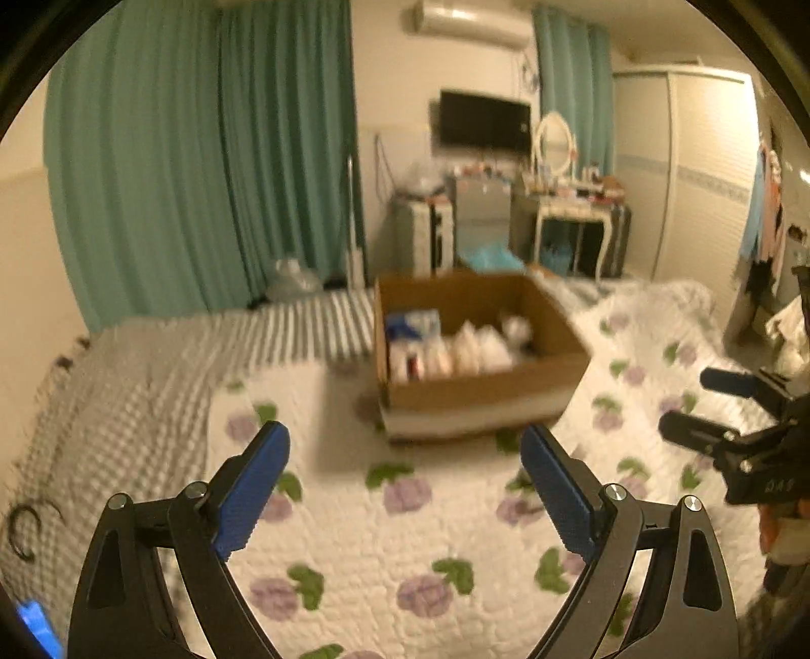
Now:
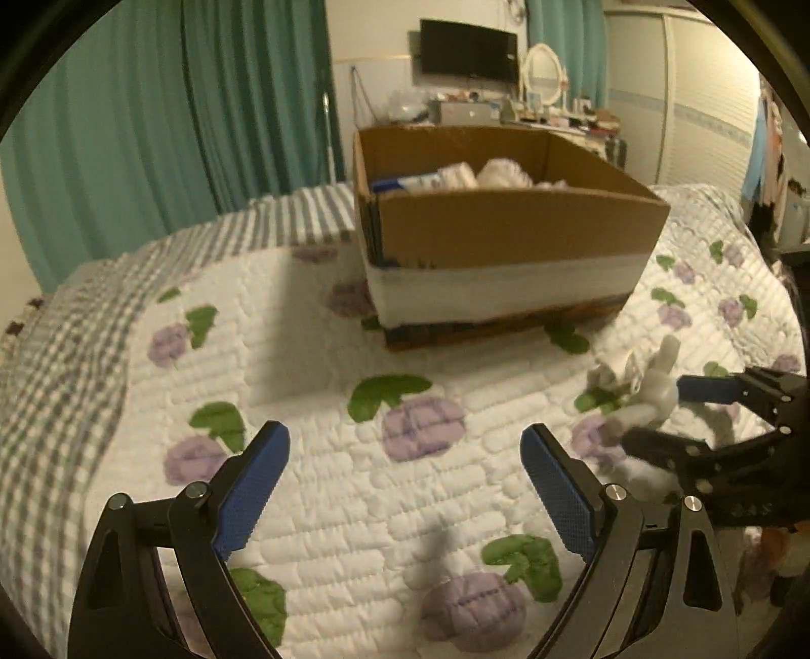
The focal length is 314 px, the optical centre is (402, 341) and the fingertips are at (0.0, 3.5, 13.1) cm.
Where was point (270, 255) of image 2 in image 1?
[312, 368]
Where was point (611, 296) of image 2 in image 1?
[547, 413]
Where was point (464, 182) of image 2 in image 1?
[441, 370]
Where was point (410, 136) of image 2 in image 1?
[417, 288]
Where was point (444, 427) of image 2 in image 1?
[419, 496]
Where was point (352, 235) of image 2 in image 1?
[370, 353]
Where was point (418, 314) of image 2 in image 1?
[408, 431]
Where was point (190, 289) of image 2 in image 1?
[253, 386]
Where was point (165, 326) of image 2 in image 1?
[238, 414]
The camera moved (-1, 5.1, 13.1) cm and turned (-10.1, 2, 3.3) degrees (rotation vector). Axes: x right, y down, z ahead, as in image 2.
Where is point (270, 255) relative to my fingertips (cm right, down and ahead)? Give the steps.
Same point in image 1: (312, 368)
Lens distortion: too large to triangulate
Depth: about 26.5 cm
Right of the camera: about -12.2 cm
Down from the camera: about -8.0 cm
Offset = (right, down, depth) - fingertips = (-12.2, -8.0, 26.5) - (0.0, 3.5, 13.1) = (-12.2, -11.5, 13.4) cm
Is that point where the fingertips would close? no
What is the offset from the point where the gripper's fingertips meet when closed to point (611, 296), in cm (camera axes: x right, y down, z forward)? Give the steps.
Same point in image 1: (547, 413)
Lens distortion: too large to triangulate
Depth: about 20.6 cm
Right of the camera: about 16.5 cm
Down from the camera: about -3.6 cm
Offset = (right, down, depth) - fingertips = (16.5, -3.6, 20.6) - (0.0, 3.5, 13.1) = (16.5, -7.1, 7.5) cm
Is that point where the fingertips would close? no
